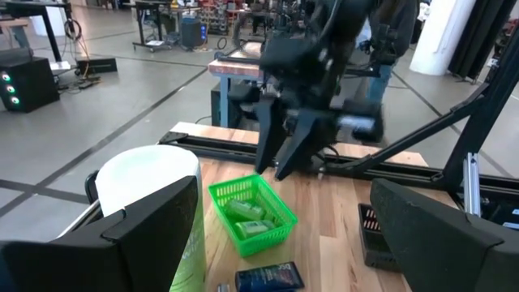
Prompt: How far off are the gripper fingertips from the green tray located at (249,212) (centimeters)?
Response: The green tray located at (249,212) is 40.5 cm away.

